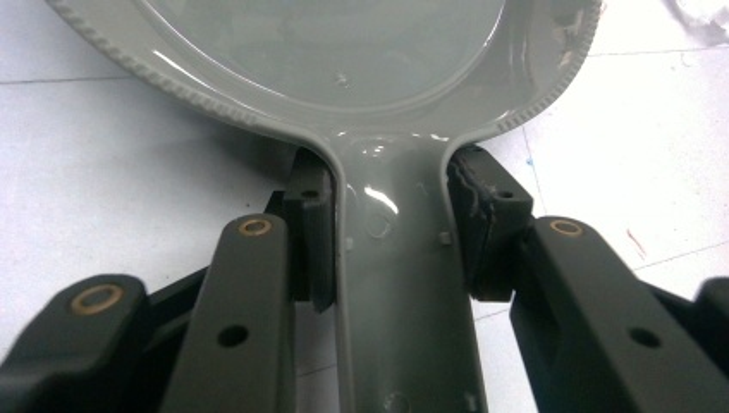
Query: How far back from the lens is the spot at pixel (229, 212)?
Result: ~10.5cm
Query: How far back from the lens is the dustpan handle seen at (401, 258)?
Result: ~8.7cm
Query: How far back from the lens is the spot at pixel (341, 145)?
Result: ~9.8cm
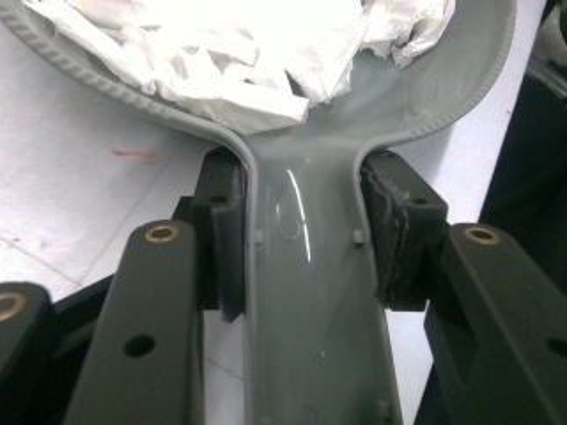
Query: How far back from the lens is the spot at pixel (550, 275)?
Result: ~23.1cm
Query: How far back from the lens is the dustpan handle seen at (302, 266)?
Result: ~8.5cm
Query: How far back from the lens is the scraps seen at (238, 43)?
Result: ~10.5cm
